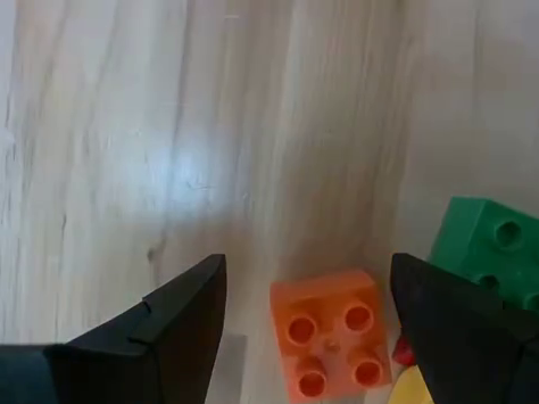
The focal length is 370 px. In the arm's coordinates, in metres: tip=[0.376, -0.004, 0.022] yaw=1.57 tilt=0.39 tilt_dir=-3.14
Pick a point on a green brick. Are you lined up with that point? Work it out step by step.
Green brick: at (513, 256)
Going straight down, the gripper lands at: (304, 266)
Error right in the image ≈ 0.059 m
Error up in the image ≈ 0.005 m
Image right, in the arm's axes = (cos(yaw), sin(yaw)) = (cos(1.57), sin(1.57)) = (0.001, 1.000)
Image up, in the arm's axes = (-sin(yaw), cos(yaw)) = (-1.000, 0.001)
Move = error right * image right + error up * image up = 0.059 * (0.001, 1.000) + 0.005 * (-1.000, 0.001) = (-0.005, 0.059) m
Target = tip + move = (0.376, -0.004) + (-0.005, 0.059) = (0.371, 0.055) m
Length of the move = sqrt((-0.005)^2 + 0.059^2) = 0.059 m
Lined up (within 0.02 m)? 0.059 >= 0.02, so no
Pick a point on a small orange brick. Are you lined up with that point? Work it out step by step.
Small orange brick: at (330, 348)
Going straight down, the gripper lands at: (304, 266)
Error right in the image ≈ 0.006 m
Error up in the image ≈ -0.022 m
Image right, in the arm's axes = (cos(yaw), sin(yaw)) = (cos(1.57), sin(1.57)) = (0.001, 1.000)
Image up, in the arm's axes = (-sin(yaw), cos(yaw)) = (-1.000, 0.001)
Move = error right * image right + error up * image up = 0.006 * (0.001, 1.000) + (-0.022) * (-1.000, 0.001) = (0.022, 0.006) m
Target = tip + move = (0.376, -0.004) + (0.022, 0.006) = (0.398, 0.002) m
Length of the move = sqrt(0.022^2 + 0.006^2) = 0.023 m
Lined up (within 0.02 m)? 0.023 >= 0.02, so no
